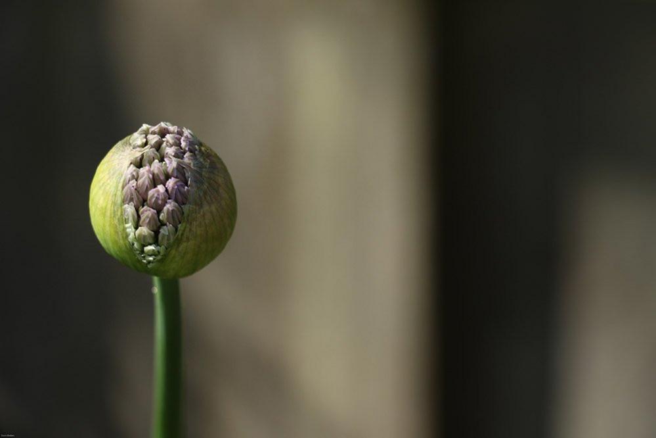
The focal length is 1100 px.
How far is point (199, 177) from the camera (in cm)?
24.1
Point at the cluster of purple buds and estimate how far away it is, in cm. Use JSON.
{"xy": [157, 187], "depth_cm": 23.6}
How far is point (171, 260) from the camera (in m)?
0.239
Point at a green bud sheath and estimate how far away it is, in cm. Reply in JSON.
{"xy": [163, 202], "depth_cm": 23.6}
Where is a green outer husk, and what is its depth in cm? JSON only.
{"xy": [195, 223], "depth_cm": 23.9}
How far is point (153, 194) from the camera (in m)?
0.236
